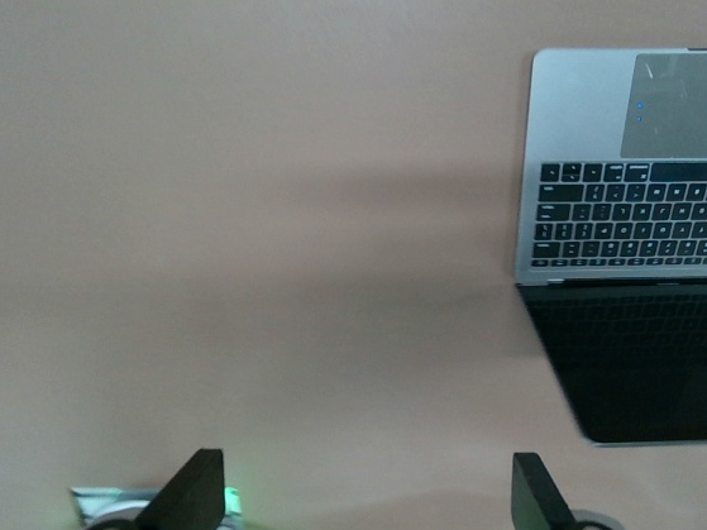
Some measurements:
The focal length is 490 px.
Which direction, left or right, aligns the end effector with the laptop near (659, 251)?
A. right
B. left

A.

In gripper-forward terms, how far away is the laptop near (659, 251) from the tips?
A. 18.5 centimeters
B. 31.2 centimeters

B.

